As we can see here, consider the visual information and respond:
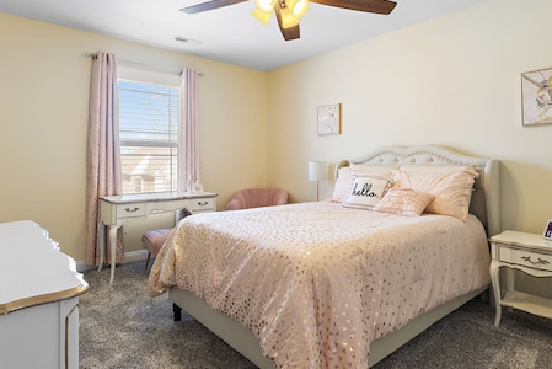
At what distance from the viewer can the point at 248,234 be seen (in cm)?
203

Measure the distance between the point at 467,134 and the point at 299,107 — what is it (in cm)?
224

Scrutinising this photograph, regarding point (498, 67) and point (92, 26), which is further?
point (92, 26)

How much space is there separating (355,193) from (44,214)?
3.09 meters

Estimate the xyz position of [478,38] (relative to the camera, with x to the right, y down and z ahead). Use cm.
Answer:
(179, -128, 282)

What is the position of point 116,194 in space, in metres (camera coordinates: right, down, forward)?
(-1.75, 0.10, 3.82)

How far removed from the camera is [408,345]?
2.25 meters

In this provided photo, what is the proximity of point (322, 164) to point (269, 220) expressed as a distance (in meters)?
1.80

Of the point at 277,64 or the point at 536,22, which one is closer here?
the point at 536,22

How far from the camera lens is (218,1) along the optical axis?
7.02 ft

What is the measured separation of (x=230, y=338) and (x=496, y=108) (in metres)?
2.73

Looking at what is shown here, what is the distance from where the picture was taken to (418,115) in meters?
3.30

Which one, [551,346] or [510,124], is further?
[510,124]

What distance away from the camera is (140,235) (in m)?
4.25

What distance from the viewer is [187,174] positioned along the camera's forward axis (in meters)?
4.31

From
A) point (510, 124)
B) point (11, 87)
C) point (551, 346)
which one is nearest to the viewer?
point (551, 346)

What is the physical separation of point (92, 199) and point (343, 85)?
3.09 m

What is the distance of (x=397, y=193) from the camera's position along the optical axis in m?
2.78

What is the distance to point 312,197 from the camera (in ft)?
14.7

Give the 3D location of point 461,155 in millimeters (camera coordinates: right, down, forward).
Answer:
(1662, -265, 2949)

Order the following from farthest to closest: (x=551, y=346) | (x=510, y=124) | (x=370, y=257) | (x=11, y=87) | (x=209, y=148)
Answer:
(x=209, y=148) → (x=11, y=87) → (x=510, y=124) → (x=551, y=346) → (x=370, y=257)

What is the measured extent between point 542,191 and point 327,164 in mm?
2144

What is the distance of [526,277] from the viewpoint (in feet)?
8.92
